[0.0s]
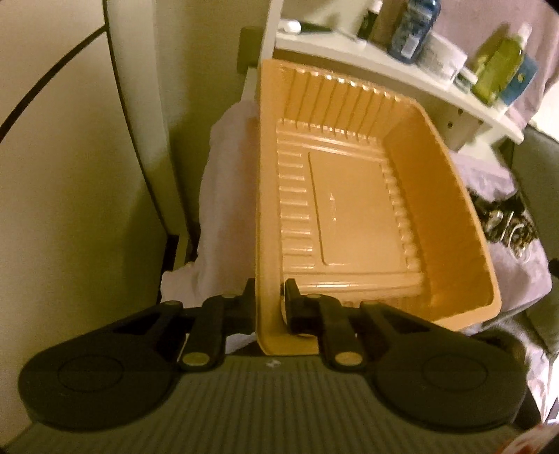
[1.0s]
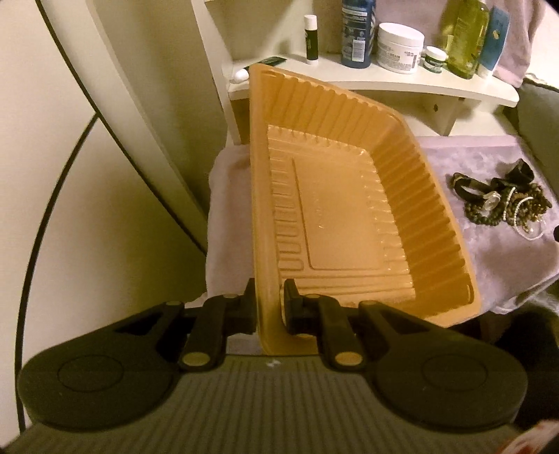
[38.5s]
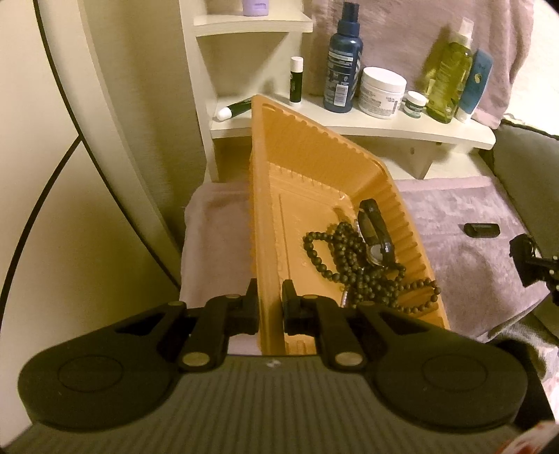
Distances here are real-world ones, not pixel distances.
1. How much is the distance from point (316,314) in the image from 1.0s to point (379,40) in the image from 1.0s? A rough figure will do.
Looks like 35 cm.
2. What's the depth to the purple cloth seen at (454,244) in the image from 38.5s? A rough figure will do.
About 32 cm from the camera.
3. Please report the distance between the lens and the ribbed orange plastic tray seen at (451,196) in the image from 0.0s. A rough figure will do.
22 cm, roughly.
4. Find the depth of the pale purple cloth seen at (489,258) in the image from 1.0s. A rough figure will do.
24 cm, roughly.
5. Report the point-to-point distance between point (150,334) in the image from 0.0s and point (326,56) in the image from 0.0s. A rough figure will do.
It comes to 30 cm.
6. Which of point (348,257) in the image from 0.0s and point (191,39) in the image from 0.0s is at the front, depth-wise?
Point (348,257) in the image from 0.0s is closer.
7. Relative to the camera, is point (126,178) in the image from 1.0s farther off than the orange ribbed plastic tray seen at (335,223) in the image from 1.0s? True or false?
true
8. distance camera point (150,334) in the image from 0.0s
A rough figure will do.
I'd estimate 7 cm.
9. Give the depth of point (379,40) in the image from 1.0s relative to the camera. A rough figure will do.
The depth is 26 cm.
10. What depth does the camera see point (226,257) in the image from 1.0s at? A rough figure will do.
29 cm or so.
